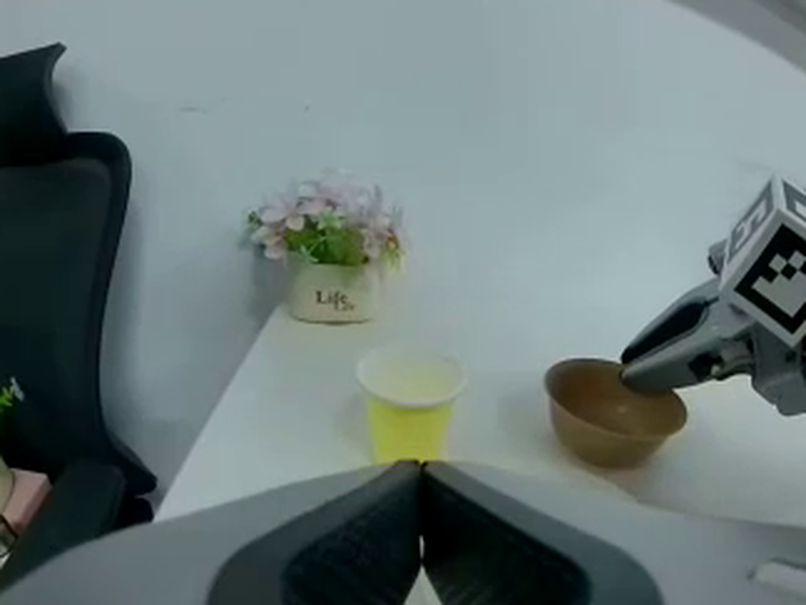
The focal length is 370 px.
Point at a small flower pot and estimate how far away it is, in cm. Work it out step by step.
Location: (327, 292)
Edges: (290, 291), (377, 297)
Size in the image = √((377 − 290)² + (297 − 291)²) = 87 px
Real size ≈ 11.4 cm
Distance from the camera = focal length × real size ÷ size in the image = 370 × 11.4 ÷ 87 = 48.5 cm
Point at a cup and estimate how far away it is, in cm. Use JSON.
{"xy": [421, 387], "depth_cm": 26.4}
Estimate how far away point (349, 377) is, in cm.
36.7
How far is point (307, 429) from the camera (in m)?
0.285
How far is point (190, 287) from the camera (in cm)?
55.5
